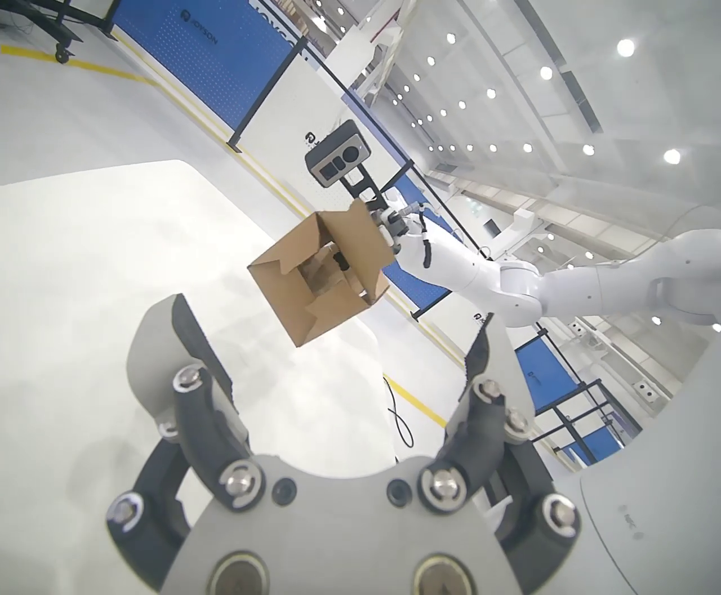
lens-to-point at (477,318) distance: 12 ft
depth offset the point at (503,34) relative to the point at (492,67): -2 ft
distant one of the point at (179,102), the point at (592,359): the point at (592,359)
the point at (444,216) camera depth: 11 ft
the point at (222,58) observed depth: 8 ft
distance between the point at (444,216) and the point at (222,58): 9 ft
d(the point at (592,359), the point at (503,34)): 17 ft
